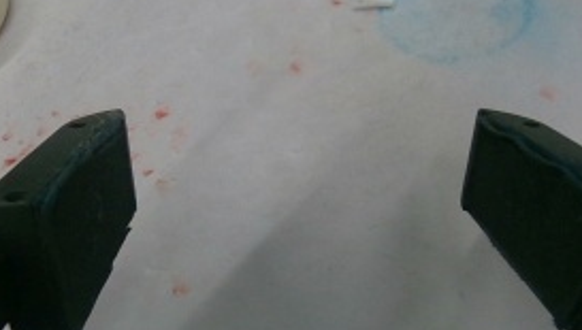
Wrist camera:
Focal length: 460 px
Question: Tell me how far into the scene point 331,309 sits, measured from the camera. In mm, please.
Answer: 110

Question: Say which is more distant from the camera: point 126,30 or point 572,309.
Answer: point 126,30

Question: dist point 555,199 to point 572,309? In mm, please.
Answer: 18

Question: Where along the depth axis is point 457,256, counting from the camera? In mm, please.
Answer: 110

